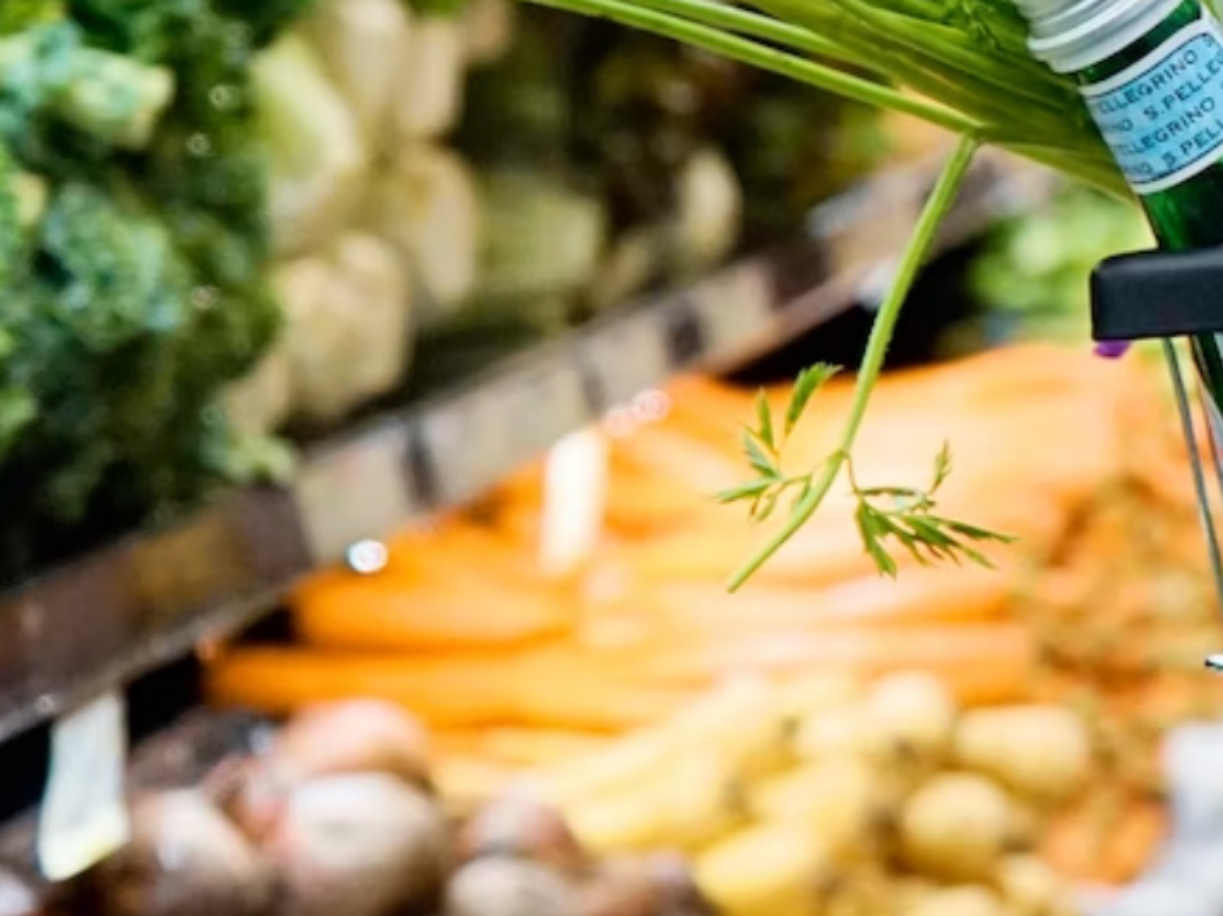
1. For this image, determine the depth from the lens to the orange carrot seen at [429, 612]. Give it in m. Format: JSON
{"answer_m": 1.88}
